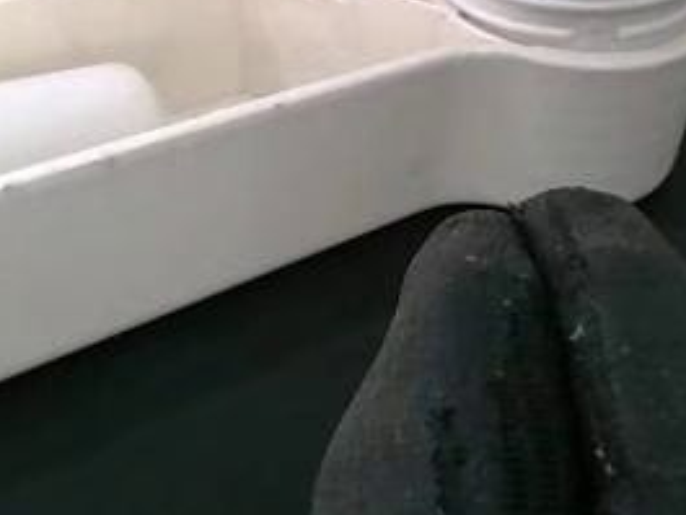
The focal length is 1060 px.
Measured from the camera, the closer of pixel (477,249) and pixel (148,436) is pixel (477,249).
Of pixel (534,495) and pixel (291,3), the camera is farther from pixel (291,3).
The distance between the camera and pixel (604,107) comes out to 7.3 inches.
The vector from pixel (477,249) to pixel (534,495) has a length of 0.9 inches.
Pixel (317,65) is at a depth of 8.1 inches.
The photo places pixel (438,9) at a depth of 7.3 inches.
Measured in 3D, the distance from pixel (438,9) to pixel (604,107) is 1.4 inches.
